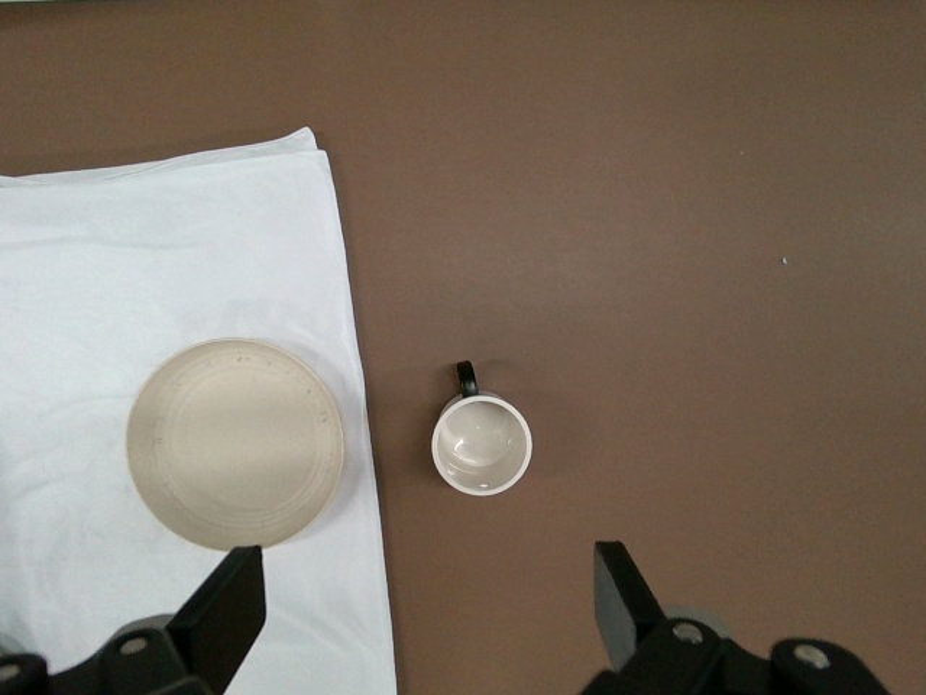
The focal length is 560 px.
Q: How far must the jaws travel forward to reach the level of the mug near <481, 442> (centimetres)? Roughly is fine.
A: 44cm
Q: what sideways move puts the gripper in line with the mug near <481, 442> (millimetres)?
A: 30mm to the right
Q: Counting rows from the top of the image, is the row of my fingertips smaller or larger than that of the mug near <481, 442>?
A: larger
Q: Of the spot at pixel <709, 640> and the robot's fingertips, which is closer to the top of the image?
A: the robot's fingertips
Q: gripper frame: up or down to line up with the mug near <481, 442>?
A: down
